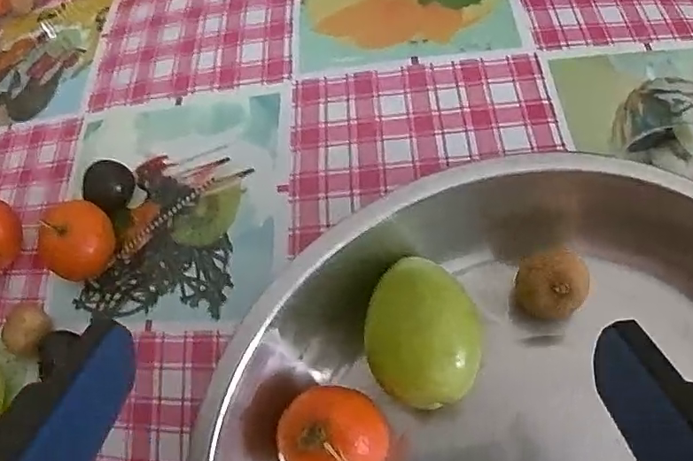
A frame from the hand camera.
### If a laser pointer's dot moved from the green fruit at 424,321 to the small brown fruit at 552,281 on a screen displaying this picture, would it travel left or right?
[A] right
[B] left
A

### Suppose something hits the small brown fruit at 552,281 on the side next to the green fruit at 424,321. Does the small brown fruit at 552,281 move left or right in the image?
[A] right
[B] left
A

